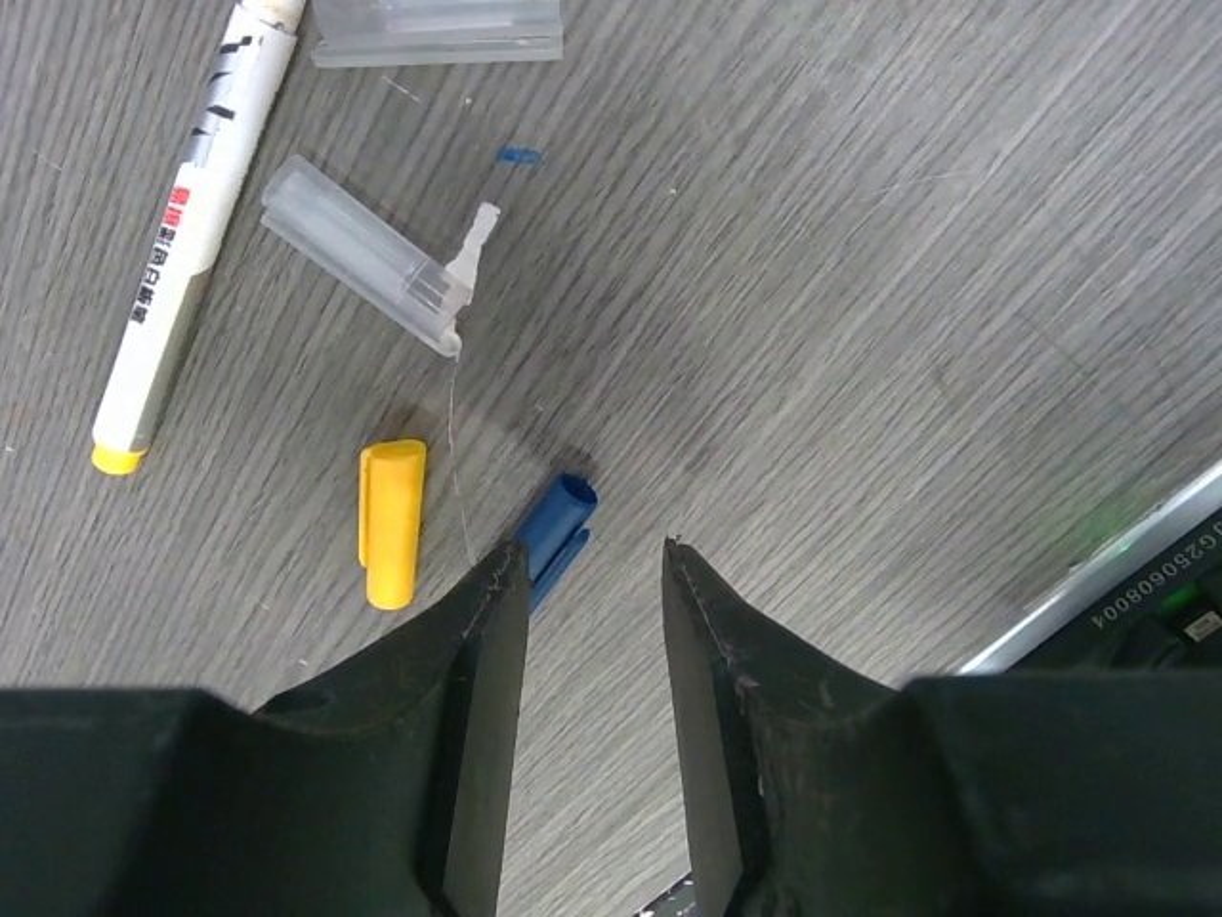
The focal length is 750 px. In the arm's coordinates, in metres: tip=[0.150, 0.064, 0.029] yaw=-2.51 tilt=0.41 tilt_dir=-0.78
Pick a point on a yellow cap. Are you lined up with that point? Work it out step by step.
Yellow cap: at (392, 467)
Going straight down, the gripper lands at: (595, 518)
Offset right in the image ≈ -0.043 m
Offset up in the image ≈ 0.013 m
Image right, in the arm's axes = (cos(yaw), sin(yaw)) = (cos(-2.51), sin(-2.51)) = (-0.807, -0.590)
Image up, in the arm's axes = (-sin(yaw), cos(yaw)) = (0.590, -0.807)
Move = offset right × image right + offset up × image up = -0.043 × (-0.807, -0.590) + 0.013 × (0.590, -0.807) = (0.042, 0.015) m
New position = tip + move = (0.150, 0.064) + (0.042, 0.015) = (0.192, 0.079) m
Distance to move = √(0.042² + 0.015²) = 0.045 m
Lined up (within 0.02 m)? 0.045 ≥ 0.02, so no
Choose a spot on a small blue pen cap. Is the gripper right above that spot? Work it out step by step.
Small blue pen cap: at (554, 535)
Going straight down, the gripper lands at: (595, 518)
Offset right in the image ≈ -0.009 m
Offset up in the image ≈ -0.004 m
Image right, in the arm's axes = (cos(yaw), sin(yaw)) = (cos(-2.51), sin(-2.51)) = (-0.807, -0.590)
Image up, in the arm's axes = (-sin(yaw), cos(yaw)) = (0.590, -0.807)
Move = offset right × image right + offset up × image up = -0.009 × (-0.807, -0.590) + (-0.004) × (0.590, -0.807) = (0.005, 0.009) m
New position = tip + move = (0.150, 0.064) + (0.005, 0.009) = (0.155, 0.073) m
Distance to move = √(0.005² + 0.009²) = 0.010 m
Lined up (within 0.02 m)? 0.010 < 0.02, so yes
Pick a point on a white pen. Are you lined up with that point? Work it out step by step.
White pen: at (260, 33)
Going straight down, the gripper lands at: (595, 518)
Offset right in the image ≈ -0.055 m
Offset up in the image ≈ 0.092 m
Image right, in the arm's axes = (cos(yaw), sin(yaw)) = (cos(-2.51), sin(-2.51)) = (-0.807, -0.590)
Image up, in the arm's axes = (-sin(yaw), cos(yaw)) = (0.590, -0.807)
Move = offset right × image right + offset up × image up = -0.055 × (-0.807, -0.590) + 0.092 × (0.590, -0.807) = (0.099, -0.042) m
New position = tip + move = (0.150, 0.064) + (0.099, -0.042) = (0.249, 0.022) m
Distance to move = √(0.099² + (-0.042)²) = 0.108 m
Lined up (within 0.02 m)? 0.108 ≥ 0.02, so no
